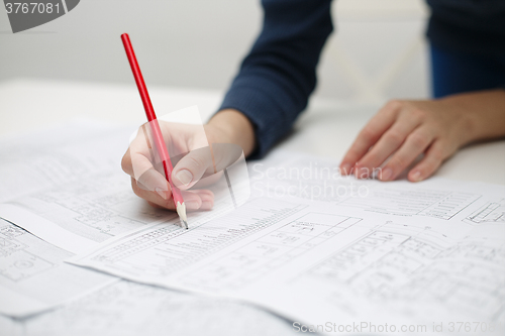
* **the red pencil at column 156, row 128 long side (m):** 0.168
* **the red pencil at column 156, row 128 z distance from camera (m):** 0.536
